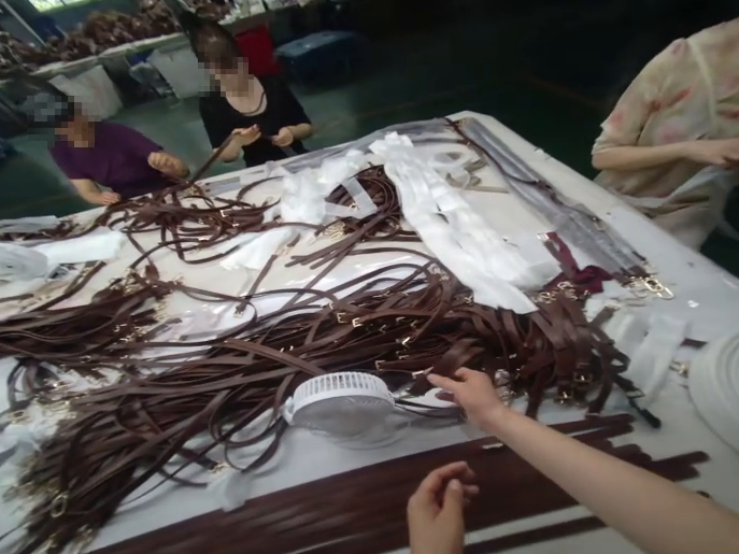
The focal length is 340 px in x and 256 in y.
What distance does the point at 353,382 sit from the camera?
548 mm

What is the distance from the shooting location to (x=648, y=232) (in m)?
0.904

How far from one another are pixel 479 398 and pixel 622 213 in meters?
0.897

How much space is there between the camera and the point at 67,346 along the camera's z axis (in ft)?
3.001

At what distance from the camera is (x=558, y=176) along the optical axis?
47.73 inches

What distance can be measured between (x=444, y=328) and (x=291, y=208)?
86.5cm

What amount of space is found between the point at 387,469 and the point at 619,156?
1.287 metres

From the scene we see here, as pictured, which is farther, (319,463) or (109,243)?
(109,243)

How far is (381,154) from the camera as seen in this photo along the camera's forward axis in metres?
1.561

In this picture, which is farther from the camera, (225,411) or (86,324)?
(86,324)

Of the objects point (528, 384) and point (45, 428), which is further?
point (45, 428)

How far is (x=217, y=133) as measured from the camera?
1832 mm

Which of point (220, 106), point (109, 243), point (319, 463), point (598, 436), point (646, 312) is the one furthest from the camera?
point (220, 106)

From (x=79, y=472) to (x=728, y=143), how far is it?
175.8 cm

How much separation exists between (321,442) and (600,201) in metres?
1.137

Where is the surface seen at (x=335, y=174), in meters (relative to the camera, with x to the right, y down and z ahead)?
(-0.126, -0.507, 1.409)

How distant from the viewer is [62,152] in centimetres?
192.3

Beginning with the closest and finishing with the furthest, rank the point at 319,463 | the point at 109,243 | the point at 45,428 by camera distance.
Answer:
the point at 319,463 → the point at 45,428 → the point at 109,243

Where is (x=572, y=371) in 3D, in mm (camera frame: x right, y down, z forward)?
(357, 223, 559)

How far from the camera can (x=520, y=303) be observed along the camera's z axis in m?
0.697

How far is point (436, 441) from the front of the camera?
57.6cm

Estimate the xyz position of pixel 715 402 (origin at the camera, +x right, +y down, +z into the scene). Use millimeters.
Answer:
(566, 274, 503)

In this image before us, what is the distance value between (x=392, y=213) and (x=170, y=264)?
2.676ft
